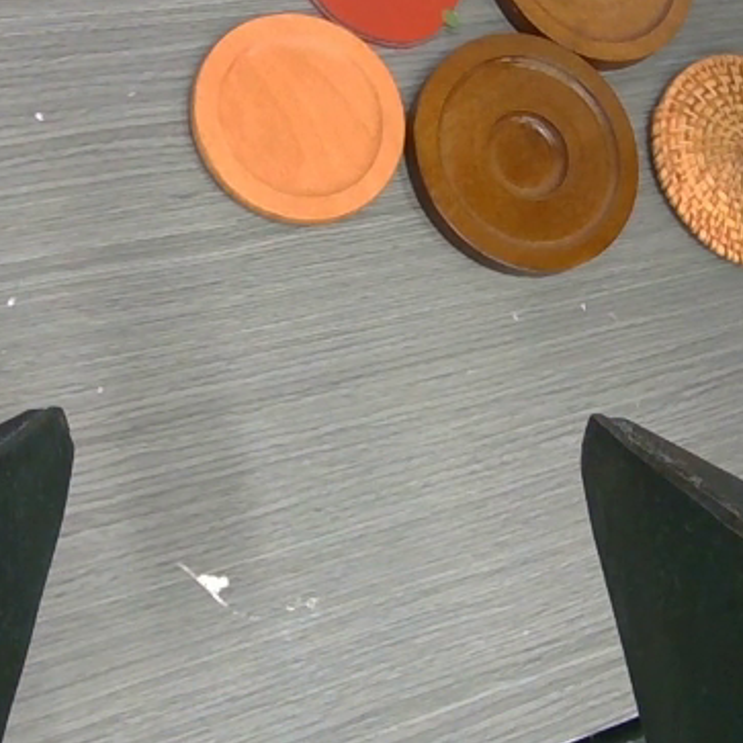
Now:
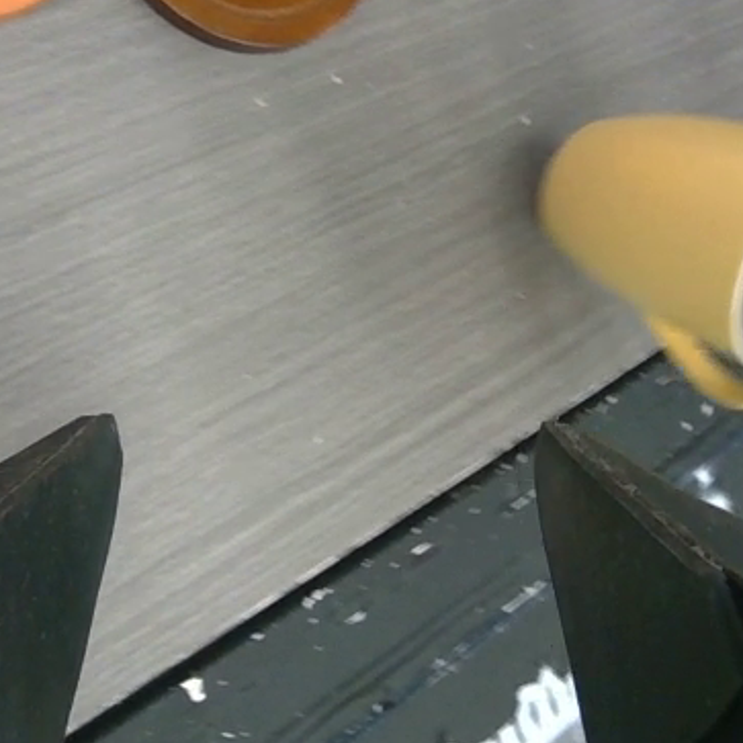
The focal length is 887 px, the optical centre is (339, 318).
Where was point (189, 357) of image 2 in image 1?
[420, 528]
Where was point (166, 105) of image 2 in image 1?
[435, 307]
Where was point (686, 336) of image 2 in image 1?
out of view
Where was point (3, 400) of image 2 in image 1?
[259, 532]
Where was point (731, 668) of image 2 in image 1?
on the gripper
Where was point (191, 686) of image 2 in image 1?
out of view
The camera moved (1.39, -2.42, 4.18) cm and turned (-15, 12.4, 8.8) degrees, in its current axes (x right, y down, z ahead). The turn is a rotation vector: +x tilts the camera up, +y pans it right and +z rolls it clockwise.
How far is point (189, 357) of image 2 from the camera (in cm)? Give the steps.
Match in image 1: (420, 528)
Lens distortion: small
Corrected for the turn = (420, 528) rotated by (15, -12.4, -8.8) degrees = (240, 292)
Parallax in y = 292 − 357 = -65 px
Pixels from centre = 292 − 318 = -26 px
Depth = (focal length × move down − pixels from centre × move ahead) / parallax = (887 × (-2.42) − (-26) × 4.18) / (-65) = (-2146.54 − (-108.68)) / (-65) = -2037.86 / (-65) = 31.4 cm
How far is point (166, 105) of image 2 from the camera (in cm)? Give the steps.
Match in image 1: (435, 307)
Lens distortion: small
Corrected for the turn = (435, 307) rotated by (15, -12.4, -8.8) degrees = (220, 68)
Parallax in x = 220 − 166 = 54 px
Pixels from centre = 220 − 339 = -119 px
Depth = (focal length × move right − pixels from centre × move ahead) / parallax = (887 × 1.39 − (-119) × 4.18) / 54 = (1232.93 − (-497.42)) / 54 = 1730.35 / 54 = 32.0 cm
